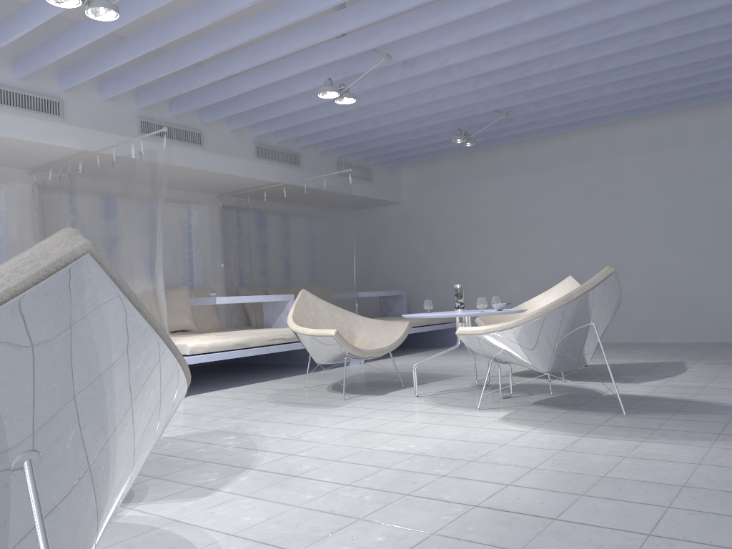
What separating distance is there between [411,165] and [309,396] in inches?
208

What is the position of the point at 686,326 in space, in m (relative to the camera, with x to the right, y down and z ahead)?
(3.49, 0.56, 6.91)

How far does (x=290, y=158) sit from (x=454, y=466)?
533cm

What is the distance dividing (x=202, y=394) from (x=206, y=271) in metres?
2.93

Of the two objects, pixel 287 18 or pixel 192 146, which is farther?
pixel 192 146

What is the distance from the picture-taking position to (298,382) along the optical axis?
5.20 metres

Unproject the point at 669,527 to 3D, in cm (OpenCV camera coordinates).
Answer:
(81, 68, 169)

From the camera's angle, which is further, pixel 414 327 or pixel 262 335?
pixel 414 327

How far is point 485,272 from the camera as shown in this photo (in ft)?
27.3

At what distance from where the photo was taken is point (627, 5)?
13.7ft

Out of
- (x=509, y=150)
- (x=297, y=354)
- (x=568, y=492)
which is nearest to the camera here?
(x=568, y=492)

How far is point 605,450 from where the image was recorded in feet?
8.28

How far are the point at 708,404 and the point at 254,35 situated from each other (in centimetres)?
355

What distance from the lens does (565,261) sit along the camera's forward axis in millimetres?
7695

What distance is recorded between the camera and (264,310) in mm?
6966

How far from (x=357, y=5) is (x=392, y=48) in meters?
0.73

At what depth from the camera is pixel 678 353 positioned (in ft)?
19.2

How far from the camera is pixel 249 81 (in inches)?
208

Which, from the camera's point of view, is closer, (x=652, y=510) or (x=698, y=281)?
(x=652, y=510)

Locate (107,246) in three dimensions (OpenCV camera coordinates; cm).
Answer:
(-208, -23, 511)

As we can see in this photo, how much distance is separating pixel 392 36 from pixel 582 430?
2943 mm

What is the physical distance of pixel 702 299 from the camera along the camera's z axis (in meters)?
6.82

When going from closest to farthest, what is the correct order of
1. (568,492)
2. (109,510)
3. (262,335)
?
(109,510) → (568,492) → (262,335)
